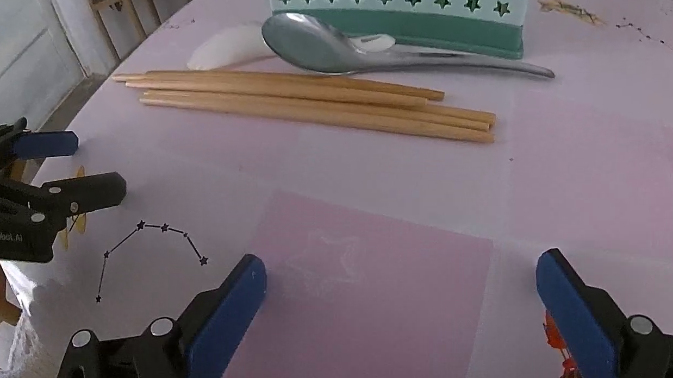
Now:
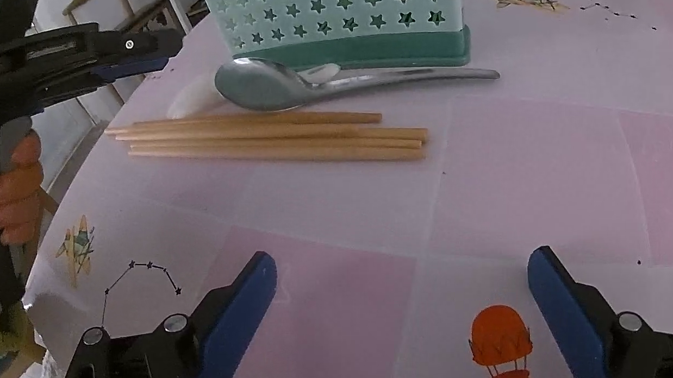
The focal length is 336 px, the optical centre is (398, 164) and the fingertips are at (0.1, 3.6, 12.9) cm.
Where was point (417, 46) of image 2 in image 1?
[476, 33]
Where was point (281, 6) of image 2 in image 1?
out of view
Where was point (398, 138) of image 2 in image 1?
[466, 118]
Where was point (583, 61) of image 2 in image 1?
[624, 74]
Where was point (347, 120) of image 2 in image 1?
[409, 94]
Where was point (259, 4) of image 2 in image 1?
out of view
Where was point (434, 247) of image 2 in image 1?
[508, 231]
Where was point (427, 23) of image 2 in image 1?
[491, 12]
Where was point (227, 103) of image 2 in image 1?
[264, 60]
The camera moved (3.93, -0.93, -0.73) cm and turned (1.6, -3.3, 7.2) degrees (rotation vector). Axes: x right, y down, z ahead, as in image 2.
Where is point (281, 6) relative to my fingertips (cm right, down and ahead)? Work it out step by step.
In image 1: out of view, so can't triangulate
Depth: about 19.7 cm
Right of the camera: about -7.8 cm
Down from the camera: about -10.6 cm
Offset = (right, down, depth) - fingertips = (-7.8, -10.6, 19.7) - (0.1, 3.6, 12.9) = (-7.9, -14.2, 6.8) cm
Would the fingertips close on that exact spot? no
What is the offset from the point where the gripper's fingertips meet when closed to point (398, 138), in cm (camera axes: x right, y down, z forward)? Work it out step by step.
In image 1: (466, 118)
Lens distortion: small
Without the rotation = (466, 118) rotated by (-1.6, 3.3, -7.2) degrees = (480, 118)
Parallax in x = 480 - 398 = 82 px
Pixels from centre = 480 - 398 = 82 px
Depth = (focal length * move right - pixels from centre * move ahead) / parallax = (336 * 3.93 - 82 * (-0.73)) / 82 = (1320.48 - (-59.86)) / 82 = 1380.34 / 82 = 16.8 cm
Right of the camera = (x - centre x) * depth / focal length = (398 - 398) * 16.8 / 336 = 0.0 cm
Down from the camera = (y - centre y) * depth / focal length = (138 - 164) * 16.8 / 336 = -1.3 cm
Offset = (right, down, depth) - fingertips = (0.0, -1.3, 16.8) - (0.1, 3.6, 12.9) = (-0.1, -4.9, 3.9) cm
Would the fingertips close on that exact spot? no
